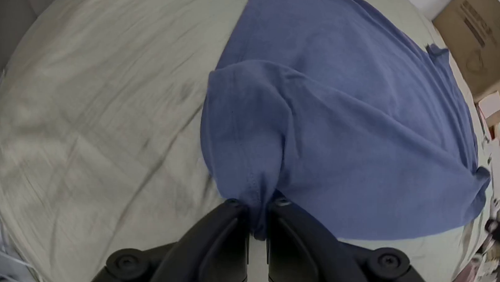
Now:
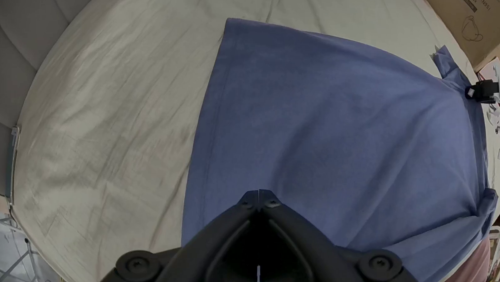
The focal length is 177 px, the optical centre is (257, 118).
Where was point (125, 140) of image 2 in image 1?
[112, 90]
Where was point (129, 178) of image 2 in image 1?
[106, 134]
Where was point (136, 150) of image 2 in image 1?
[122, 102]
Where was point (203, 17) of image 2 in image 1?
out of view
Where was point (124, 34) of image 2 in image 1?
out of view
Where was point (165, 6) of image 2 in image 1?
out of view
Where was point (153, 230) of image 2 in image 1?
[124, 205]
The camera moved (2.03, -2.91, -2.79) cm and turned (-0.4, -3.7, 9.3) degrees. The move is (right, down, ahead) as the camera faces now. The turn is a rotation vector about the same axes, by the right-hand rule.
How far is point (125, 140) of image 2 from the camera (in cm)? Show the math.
Same point in image 1: (112, 90)
Lens distortion: too large to triangulate
Depth ≈ 15.4 cm
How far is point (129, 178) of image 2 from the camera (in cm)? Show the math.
Same point in image 1: (106, 134)
Lens distortion: too large to triangulate
Depth ≈ 14.0 cm
